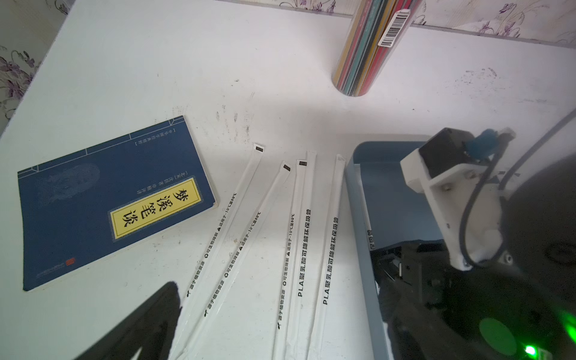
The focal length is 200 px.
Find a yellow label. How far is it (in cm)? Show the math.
Position in the image: (151, 209)
Opposite edges: (148, 196), (159, 219)
Span in pixels = √((159 - 148)² + (219 - 196)²) = 25 px
Actual span ≈ 2.9 cm
Depth = focal length × actual span / span in pixels = 200 × 2.9 / 25 = 23.2 cm
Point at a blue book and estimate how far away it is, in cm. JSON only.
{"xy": [103, 196], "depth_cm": 22.5}
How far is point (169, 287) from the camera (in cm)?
8.6
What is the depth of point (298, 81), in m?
0.326
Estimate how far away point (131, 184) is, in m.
0.233
